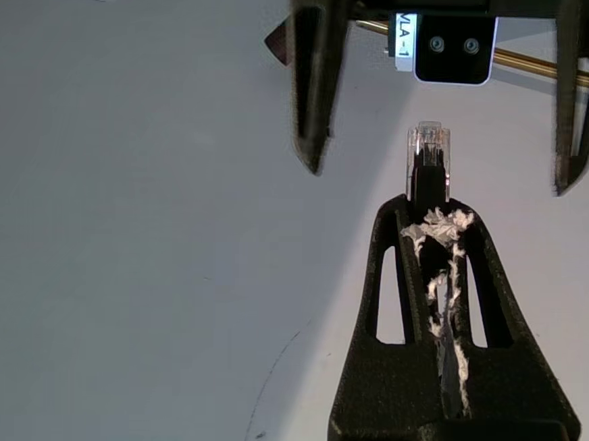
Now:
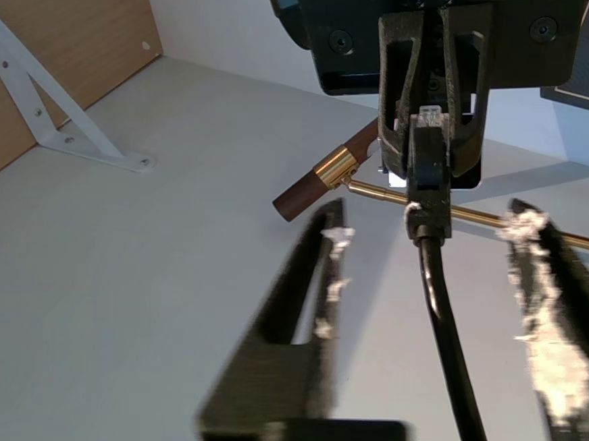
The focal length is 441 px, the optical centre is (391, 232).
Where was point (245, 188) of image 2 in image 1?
[232, 22]
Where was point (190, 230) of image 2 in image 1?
[171, 76]
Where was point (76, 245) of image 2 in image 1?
[42, 94]
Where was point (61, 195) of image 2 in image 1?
[13, 31]
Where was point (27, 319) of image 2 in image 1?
[3, 180]
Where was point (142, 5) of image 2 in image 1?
out of view
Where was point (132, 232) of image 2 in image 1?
[104, 79]
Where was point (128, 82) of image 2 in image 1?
out of view
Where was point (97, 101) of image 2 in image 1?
out of view
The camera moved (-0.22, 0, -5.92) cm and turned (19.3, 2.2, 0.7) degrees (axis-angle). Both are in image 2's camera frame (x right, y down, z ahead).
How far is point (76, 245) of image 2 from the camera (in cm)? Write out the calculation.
Match in image 1: (42, 94)
Lens distortion: small
Corrected for the turn = (42, 94) rotated by (-19.3, -2.2, -0.7) degrees = (29, 249)
Shift in x = 29 - 76 = -47 px
Pixels from centre = 29 - 391 = -362 px
Depth = (focal length · move right - pixels from centre · move ahead) / shift = (441 · (-0.22) - (-362) · (-5.92)) / (-47) = (-97.02 - 2143.04) / (-47) = -2240.06 / (-47) = 47.7 cm
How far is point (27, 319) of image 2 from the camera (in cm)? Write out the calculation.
Match in image 1: (3, 180)
Lens distortion: small
Corrected for the turn = (3, 180) rotated by (-19.3, -2.2, -0.7) degrees = (-36, 336)
Shift in x = -36 - 27 = -63 px
Pixels from centre = -36 - 391 = -427 px
Depth = (focal length · move right - pixels from centre · move ahead) / shift = (441 · (-0.22) - (-427) · (-5.92)) / (-63) = (-97.02 - 2527.84) / (-63) = -2624.86 / (-63) = 41.7 cm
